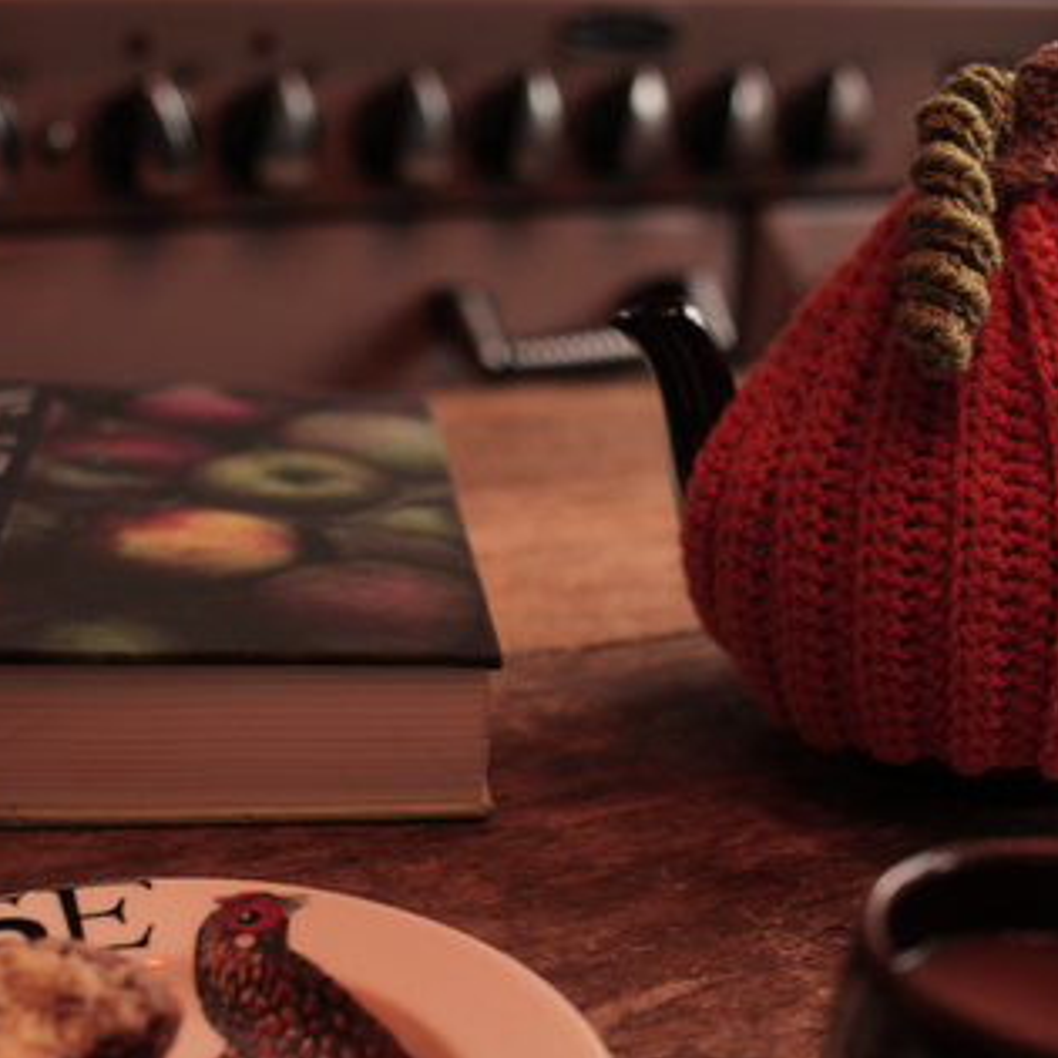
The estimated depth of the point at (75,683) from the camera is twenty-six inches.
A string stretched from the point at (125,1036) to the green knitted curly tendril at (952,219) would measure eleven inches.
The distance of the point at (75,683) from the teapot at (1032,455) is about ten inches.
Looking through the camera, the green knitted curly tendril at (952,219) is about twenty-four inches away.
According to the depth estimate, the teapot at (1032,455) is twenty-four inches from the camera.
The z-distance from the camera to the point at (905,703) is twenty-five inches.
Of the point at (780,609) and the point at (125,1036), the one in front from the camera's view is the point at (125,1036).
